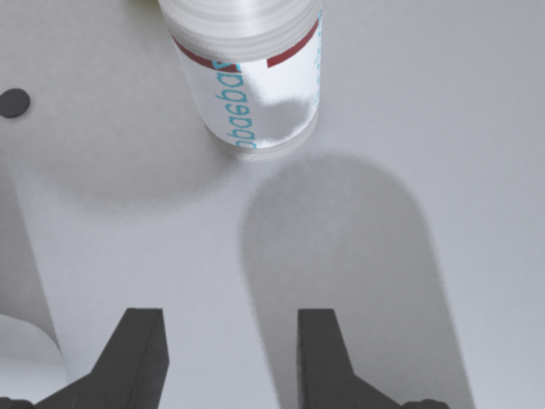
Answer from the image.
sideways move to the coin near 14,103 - 139 millimetres left
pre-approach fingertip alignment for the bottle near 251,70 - 1 millimetre right; 35 millimetres up
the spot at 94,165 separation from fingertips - 182 millimetres
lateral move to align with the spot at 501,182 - 121 millimetres right
